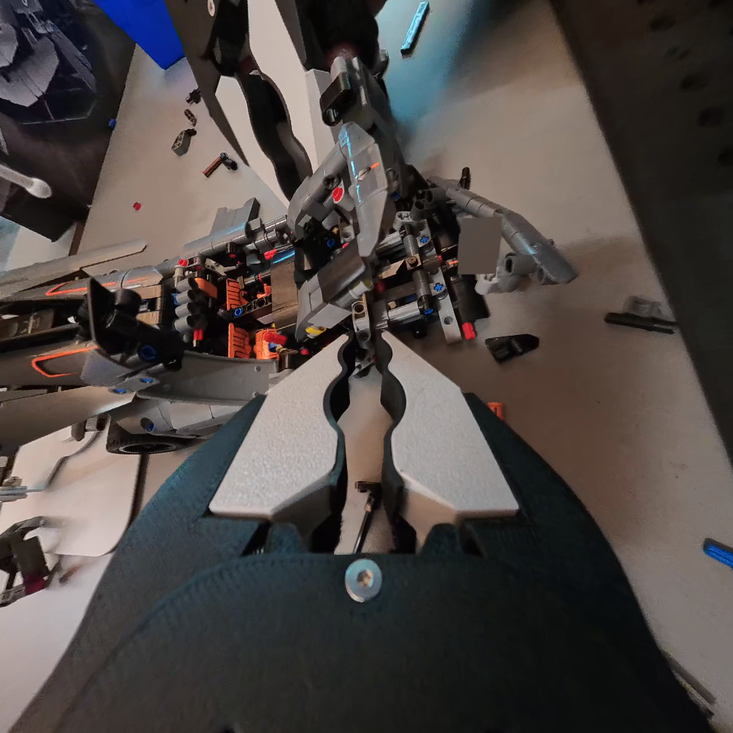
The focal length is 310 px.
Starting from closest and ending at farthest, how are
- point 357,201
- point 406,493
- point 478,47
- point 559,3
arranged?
point 406,493 → point 357,201 → point 559,3 → point 478,47

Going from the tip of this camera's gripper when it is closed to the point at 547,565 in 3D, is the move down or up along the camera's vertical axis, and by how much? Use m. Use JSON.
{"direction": "down", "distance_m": 0.051}

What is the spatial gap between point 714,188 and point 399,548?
0.671ft

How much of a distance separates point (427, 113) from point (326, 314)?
0.19m

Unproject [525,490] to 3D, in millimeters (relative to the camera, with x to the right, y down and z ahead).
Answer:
(35, 27, 67)

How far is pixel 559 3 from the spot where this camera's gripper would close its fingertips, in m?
0.25

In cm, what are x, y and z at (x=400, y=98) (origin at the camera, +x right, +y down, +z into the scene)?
(2.6, -20.4, 23.4)

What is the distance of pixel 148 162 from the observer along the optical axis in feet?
1.17

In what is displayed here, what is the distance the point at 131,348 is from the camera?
10.8 cm

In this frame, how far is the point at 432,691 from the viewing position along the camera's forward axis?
1.53 inches

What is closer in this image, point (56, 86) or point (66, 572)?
point (66, 572)

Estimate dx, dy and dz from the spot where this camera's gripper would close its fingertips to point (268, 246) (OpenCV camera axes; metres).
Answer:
(-0.059, -0.057, 0.034)

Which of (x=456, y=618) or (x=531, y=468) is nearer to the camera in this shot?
(x=456, y=618)

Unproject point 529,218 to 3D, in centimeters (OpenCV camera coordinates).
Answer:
(9.0, -8.2, 17.0)

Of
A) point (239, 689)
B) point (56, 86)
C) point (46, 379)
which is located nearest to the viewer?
point (239, 689)

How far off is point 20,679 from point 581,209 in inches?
18.47

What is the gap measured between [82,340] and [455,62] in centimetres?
30.1

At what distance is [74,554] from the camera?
0.738 ft

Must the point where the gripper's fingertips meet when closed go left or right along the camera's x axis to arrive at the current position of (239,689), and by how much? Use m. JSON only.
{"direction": "left", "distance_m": 0.016}

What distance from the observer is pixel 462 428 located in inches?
3.24

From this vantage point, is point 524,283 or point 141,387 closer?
point 141,387

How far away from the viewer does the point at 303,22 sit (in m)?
0.13

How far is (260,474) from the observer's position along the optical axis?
0.231ft

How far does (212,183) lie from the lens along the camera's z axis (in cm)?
29.6

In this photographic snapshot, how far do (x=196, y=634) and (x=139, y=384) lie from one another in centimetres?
10.8

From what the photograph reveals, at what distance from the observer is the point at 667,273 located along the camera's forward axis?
13.5cm

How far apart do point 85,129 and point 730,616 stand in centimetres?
68.1
